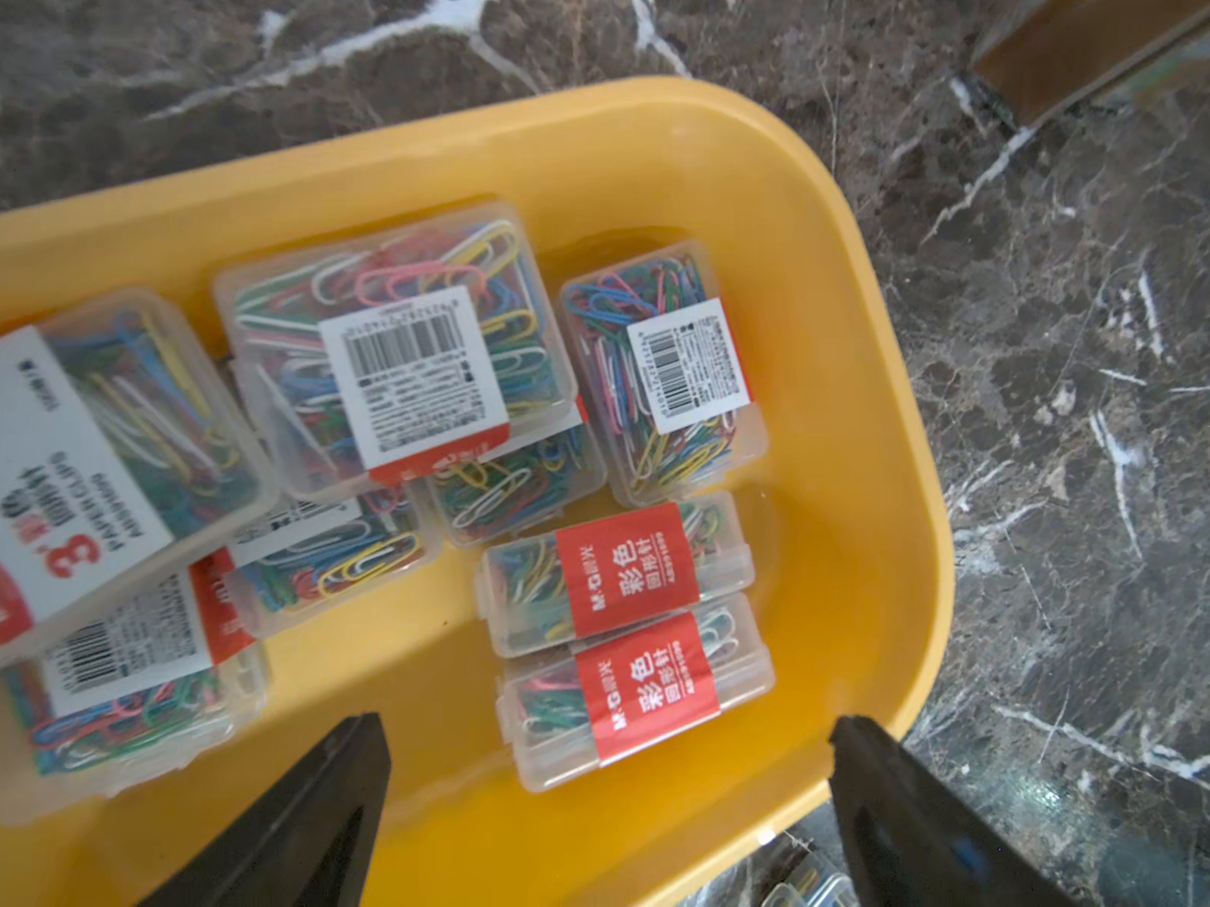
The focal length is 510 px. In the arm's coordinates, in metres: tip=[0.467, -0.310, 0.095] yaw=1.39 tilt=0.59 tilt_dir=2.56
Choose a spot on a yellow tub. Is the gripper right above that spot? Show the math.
Yellow tub: pixel (645, 162)
Where the gripper would land: (578, 687)
Offset right in the picture ≈ 0.018 m
Offset up in the picture ≈ 0.124 m
Picture right, in the arm's axes = (cos(yaw), sin(yaw)) = (cos(1.39), sin(1.39)) = (0.180, 0.984)
Picture up, in the arm's axes = (-sin(yaw), cos(yaw)) = (-0.984, 0.180)
Move = offset right × picture right + offset up × picture up = 0.018 × (0.180, 0.984) + 0.124 × (-0.984, 0.180) = (-0.119, 0.040) m
New position = tip + move = (0.467, -0.310) + (-0.119, 0.040) = (0.348, -0.270) m
Length of the move = √((-0.119)² + 0.040²) = 0.126 m
Lined up (within 0.02 m)? 0.126 ≥ 0.02, so no
